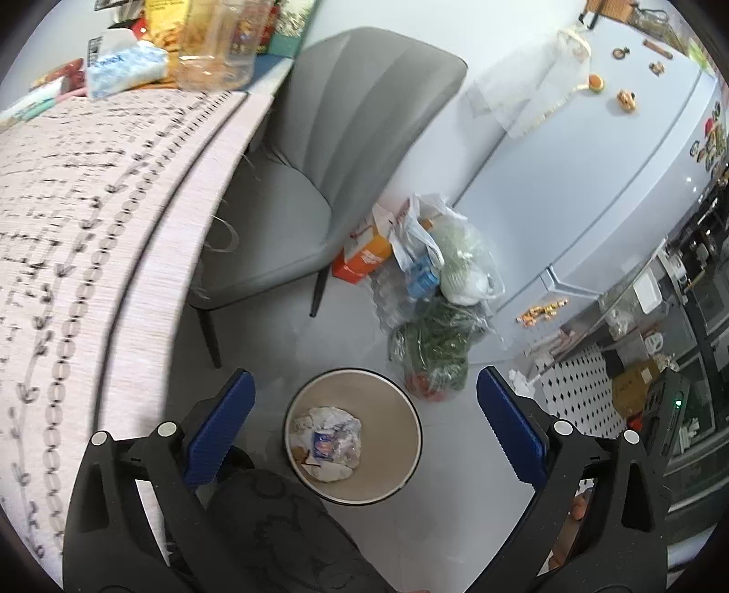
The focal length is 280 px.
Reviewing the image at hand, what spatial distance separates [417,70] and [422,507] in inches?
48.39

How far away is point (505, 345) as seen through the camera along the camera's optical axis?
99.7 centimetres

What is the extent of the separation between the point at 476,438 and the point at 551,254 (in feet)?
2.552

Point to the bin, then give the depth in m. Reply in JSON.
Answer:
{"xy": [410, 449], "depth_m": 0.449}

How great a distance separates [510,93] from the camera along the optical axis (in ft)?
2.088

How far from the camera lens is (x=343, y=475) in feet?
1.793

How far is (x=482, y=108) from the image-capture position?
723 millimetres

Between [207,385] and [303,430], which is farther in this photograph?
[207,385]

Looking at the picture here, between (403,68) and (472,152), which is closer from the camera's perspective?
(403,68)

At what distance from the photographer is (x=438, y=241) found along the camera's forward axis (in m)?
0.843

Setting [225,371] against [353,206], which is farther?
[225,371]

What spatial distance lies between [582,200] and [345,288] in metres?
0.899

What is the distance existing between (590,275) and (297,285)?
1016 mm

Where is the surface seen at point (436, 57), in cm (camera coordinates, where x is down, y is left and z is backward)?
(-46.8, -14.5, -39.9)

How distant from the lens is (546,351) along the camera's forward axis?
1240 millimetres

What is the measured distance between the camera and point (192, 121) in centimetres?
21.4

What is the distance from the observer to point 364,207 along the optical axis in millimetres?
524

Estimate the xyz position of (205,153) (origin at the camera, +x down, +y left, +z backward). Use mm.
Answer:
(-121, 137, -193)
